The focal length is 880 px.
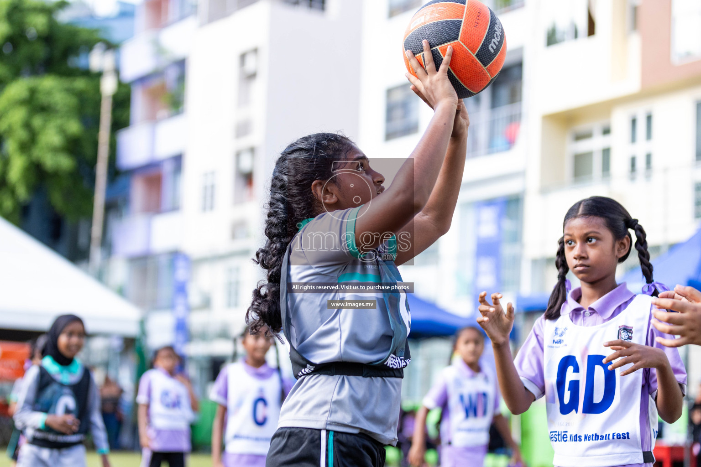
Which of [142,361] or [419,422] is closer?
[419,422]

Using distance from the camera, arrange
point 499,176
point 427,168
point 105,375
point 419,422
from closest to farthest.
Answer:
point 427,168, point 419,422, point 499,176, point 105,375

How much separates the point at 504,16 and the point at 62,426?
1487 cm

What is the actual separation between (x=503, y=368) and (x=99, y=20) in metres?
37.6

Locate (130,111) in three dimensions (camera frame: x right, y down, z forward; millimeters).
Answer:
(-8001, -4419, 32031)

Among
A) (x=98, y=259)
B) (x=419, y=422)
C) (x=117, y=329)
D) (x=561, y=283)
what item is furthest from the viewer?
(x=98, y=259)

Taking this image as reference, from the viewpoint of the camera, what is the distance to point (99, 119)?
3164cm

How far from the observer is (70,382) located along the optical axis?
20.1 feet

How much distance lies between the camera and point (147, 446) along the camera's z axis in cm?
872

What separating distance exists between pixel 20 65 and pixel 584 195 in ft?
74.7

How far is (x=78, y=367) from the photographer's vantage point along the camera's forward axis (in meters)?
6.25

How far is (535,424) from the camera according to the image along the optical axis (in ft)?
37.4

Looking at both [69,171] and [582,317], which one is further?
[69,171]

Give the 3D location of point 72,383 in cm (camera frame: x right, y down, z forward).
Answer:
(-193, 105, 614)

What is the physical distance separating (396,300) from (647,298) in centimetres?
121

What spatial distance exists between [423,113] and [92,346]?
39.2ft

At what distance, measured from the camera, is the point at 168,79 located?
29.7 meters

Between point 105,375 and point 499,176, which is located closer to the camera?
point 499,176

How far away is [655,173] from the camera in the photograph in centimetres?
1338

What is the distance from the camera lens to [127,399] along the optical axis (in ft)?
73.5

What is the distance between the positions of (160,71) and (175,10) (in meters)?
2.23

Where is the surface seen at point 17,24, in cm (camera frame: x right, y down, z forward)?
(-1165, -731, 3084)

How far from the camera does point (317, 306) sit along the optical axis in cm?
265
